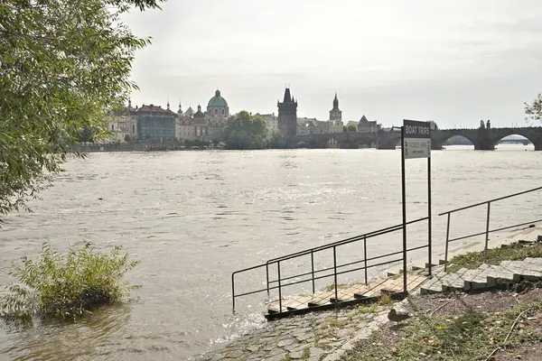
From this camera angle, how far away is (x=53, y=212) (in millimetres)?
30391

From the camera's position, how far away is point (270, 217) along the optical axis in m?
28.1

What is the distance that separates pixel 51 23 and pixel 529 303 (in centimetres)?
785

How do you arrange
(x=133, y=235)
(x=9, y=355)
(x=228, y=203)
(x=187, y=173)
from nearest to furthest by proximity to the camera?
(x=9, y=355) < (x=133, y=235) < (x=228, y=203) < (x=187, y=173)

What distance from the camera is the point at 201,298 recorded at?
13141 millimetres

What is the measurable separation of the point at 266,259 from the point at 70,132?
32.7 feet

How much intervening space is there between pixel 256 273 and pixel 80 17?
9273mm

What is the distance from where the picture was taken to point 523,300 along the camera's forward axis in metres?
6.67

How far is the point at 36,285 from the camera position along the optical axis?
11.8m

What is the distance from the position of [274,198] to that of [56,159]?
2905 cm

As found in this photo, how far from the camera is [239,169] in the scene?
72.5m

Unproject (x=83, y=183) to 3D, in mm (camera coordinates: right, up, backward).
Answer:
(-18405, -310, -50156)

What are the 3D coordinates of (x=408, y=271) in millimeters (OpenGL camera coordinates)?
(2800, -1845, -10383)

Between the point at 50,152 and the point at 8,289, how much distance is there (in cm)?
791

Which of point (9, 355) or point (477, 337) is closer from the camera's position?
point (477, 337)

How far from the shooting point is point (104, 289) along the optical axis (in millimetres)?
12383

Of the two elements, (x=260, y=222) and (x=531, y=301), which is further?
(x=260, y=222)

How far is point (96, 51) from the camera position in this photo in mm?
7965

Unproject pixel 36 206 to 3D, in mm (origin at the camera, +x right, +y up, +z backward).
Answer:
(-15087, -1657, -32875)

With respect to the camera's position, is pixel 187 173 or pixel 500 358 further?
pixel 187 173

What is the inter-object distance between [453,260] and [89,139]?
7.57 meters

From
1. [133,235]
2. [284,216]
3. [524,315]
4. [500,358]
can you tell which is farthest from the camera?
[284,216]

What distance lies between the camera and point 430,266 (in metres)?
9.40
